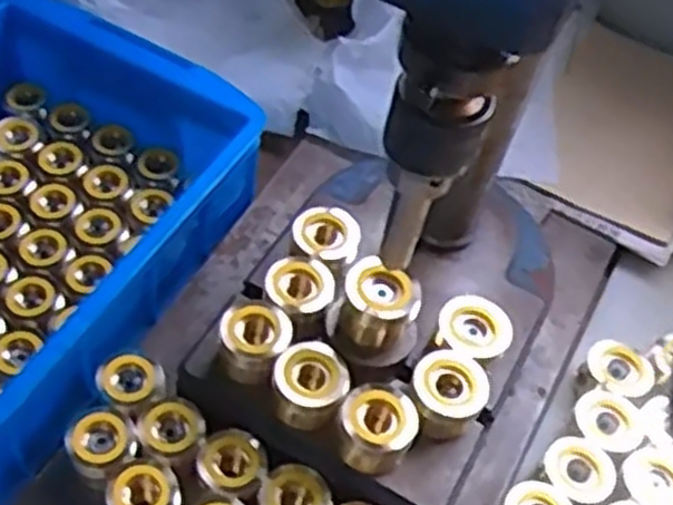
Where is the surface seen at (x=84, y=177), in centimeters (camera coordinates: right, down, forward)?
(-18.8, -5.5, 62.0)

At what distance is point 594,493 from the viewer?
52.7 cm

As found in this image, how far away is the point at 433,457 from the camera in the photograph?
1.612 ft

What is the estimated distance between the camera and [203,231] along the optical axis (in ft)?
2.03

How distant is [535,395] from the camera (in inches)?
22.83

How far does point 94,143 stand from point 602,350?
393 millimetres

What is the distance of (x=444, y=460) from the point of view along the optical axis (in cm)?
49.0

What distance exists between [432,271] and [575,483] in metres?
0.15

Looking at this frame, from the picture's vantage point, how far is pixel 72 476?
0.48 meters

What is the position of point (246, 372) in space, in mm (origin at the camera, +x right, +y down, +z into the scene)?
(-53, 70, 491)

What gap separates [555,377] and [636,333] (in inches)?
3.86

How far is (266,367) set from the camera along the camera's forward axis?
48.8cm

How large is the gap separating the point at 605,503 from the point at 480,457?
76 millimetres

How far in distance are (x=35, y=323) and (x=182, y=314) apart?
99 millimetres

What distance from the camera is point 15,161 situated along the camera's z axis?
2.019ft

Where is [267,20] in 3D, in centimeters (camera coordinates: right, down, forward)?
(-6.7, -21.7, 80.9)

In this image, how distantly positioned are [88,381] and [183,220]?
11.9cm

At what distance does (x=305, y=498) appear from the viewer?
486 millimetres
